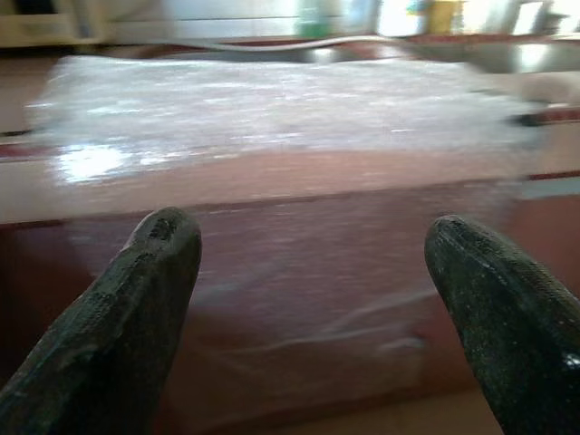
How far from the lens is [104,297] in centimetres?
6.3

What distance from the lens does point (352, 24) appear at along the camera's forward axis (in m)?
0.792

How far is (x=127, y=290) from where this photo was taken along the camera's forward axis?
65 millimetres

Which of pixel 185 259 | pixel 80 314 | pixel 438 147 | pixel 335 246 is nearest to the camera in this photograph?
pixel 80 314

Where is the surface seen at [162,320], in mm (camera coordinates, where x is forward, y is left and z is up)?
(74, 27, -21)

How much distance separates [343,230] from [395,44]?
55.2 centimetres

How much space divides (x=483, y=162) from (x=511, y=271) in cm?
35.7

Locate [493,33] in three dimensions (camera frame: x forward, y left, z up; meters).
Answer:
(0.858, -0.483, 0.441)

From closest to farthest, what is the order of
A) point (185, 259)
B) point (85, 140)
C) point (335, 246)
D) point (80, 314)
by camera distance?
point (80, 314) → point (185, 259) → point (85, 140) → point (335, 246)

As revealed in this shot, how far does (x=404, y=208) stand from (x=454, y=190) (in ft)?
0.193

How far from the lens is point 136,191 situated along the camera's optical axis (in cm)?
33.9

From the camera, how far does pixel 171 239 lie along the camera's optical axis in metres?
0.084

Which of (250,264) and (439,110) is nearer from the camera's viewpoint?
(439,110)

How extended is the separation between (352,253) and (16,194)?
363mm

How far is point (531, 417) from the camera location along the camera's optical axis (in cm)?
6.3

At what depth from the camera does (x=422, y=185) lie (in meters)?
0.396

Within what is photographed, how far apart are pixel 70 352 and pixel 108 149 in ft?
1.000

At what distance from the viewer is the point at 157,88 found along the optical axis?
38.4cm

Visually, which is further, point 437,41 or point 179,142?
point 437,41

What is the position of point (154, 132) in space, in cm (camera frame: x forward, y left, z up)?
(32.7, 12.4, 7.6)

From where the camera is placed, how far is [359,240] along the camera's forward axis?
44.3 centimetres

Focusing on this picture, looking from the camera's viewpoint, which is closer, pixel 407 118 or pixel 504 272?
pixel 504 272

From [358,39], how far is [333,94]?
0.475 m
